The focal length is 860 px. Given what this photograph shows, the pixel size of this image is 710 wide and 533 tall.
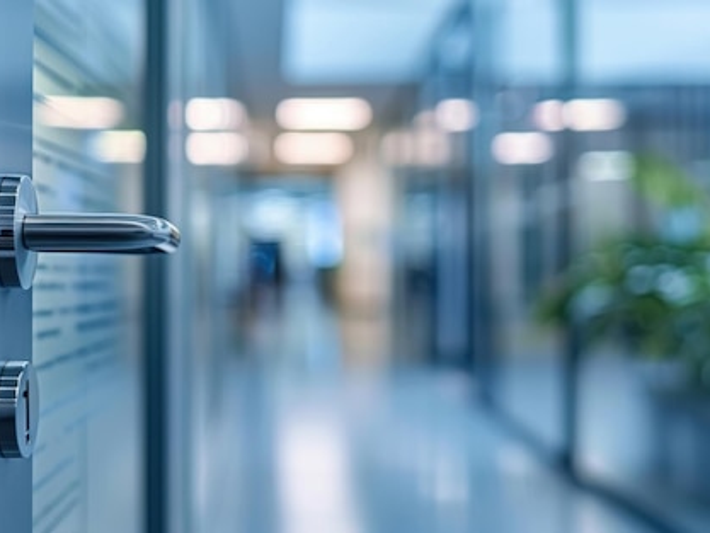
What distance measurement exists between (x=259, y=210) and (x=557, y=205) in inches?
563

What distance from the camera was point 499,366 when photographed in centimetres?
513

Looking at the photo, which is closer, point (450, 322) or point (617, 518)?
point (617, 518)

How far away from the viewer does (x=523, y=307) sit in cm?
470

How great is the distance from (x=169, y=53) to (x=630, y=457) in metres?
2.78

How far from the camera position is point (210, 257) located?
10.5 feet

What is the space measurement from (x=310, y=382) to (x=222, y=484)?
2.93 meters

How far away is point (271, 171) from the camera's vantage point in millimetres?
15003

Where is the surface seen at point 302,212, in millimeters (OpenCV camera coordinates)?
(-1118, -1150, 18092)

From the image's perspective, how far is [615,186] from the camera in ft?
11.9

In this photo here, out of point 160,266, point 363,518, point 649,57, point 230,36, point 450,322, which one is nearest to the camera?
point 160,266

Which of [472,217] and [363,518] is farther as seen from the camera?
[472,217]

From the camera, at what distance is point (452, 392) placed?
229 inches

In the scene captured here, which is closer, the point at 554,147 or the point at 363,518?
the point at 363,518

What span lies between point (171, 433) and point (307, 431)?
3076mm

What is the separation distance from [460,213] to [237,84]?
188 centimetres

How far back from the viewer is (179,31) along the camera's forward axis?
1429mm

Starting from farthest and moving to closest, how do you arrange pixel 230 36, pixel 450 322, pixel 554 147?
pixel 450 322 > pixel 230 36 > pixel 554 147

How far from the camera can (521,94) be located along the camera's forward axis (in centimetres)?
467

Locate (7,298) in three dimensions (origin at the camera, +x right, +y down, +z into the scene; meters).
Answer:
(-0.19, 0.02, 0.46)

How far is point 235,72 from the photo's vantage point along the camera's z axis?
603 centimetres

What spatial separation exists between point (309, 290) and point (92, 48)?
18.9 meters

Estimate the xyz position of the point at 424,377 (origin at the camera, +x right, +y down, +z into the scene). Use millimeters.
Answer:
(515, 823, 6437)
